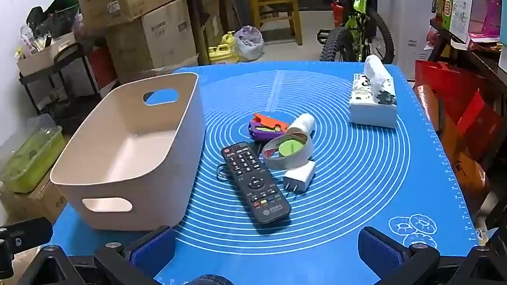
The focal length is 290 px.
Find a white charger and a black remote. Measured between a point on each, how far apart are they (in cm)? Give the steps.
White charger: pixel (296, 178), depth ≈ 41.2 cm
Black remote: pixel (269, 206), depth ≈ 38.1 cm
Offset across the image ≈ 5.3 cm
Depth offset = 41.2 - 38.1 = 3.1 cm
Total distance = sqrt(offset across the image^2 + depth offset^2) = sqrt(5.3^2 + 3.1^2) = 6.1 cm
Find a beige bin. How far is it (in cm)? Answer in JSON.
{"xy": [126, 169], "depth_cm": 49.8}
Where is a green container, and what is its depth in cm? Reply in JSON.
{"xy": [41, 147], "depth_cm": 88.6}
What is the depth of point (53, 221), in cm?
86.7
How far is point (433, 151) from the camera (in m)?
0.458
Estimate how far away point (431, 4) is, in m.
1.236
